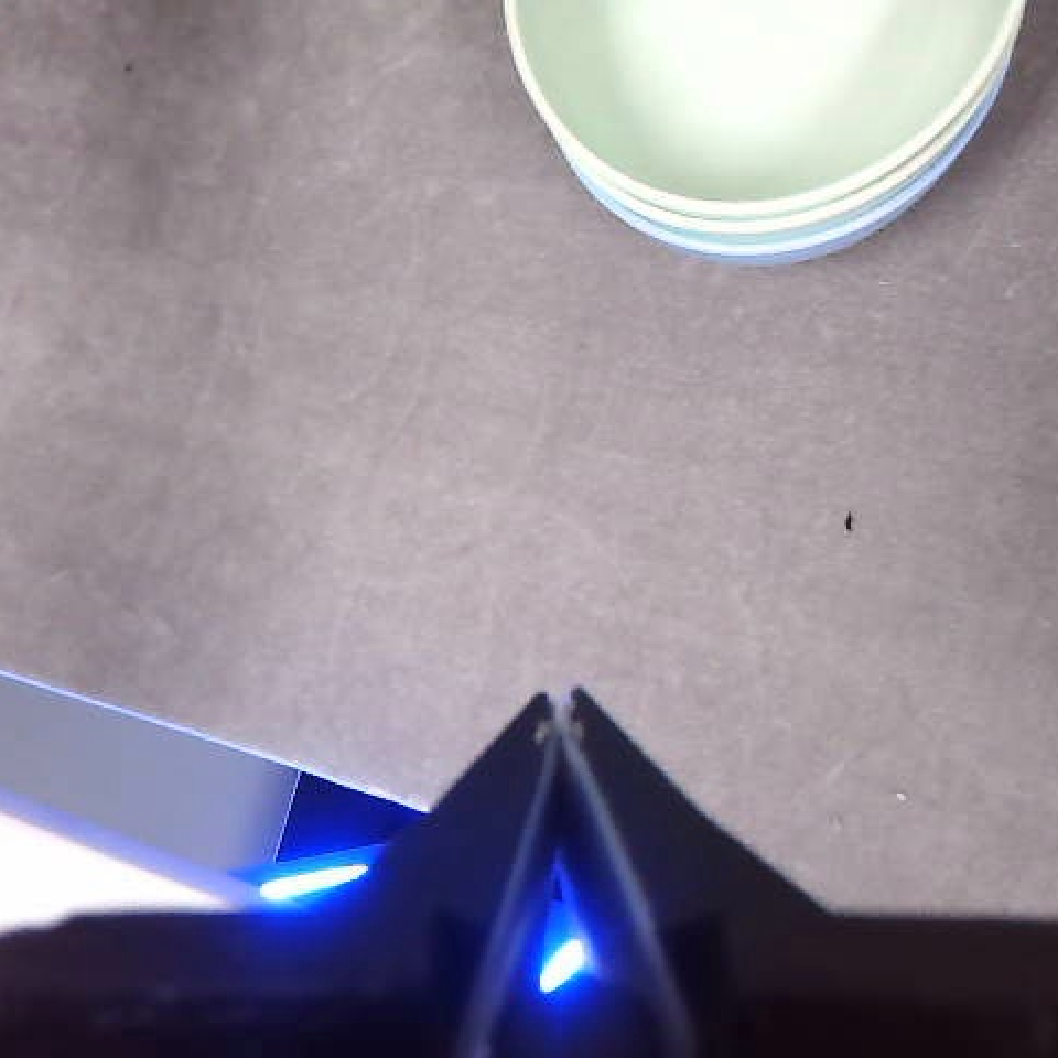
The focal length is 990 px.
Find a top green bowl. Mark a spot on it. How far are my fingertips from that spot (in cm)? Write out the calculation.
Where the fingertips would meet: pixel (561, 717), depth: about 13.4 cm
Top green bowl: pixel (724, 109), depth: about 34.2 cm
Ahead = object depth - fingertip depth = 34.2 - 13.4 = 20.8 cm
Right of the fingertips: about 5.6 cm
Down from the fingertips: about -16.9 cm
Distance = sqrt(ahead^2 + right^2 + down^2) = sqrt(20.8^2 + 5.6^2 + (-16.9)^2) = 27.4 cm
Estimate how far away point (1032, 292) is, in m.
0.316
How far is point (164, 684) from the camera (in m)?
0.382
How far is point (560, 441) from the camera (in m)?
0.351
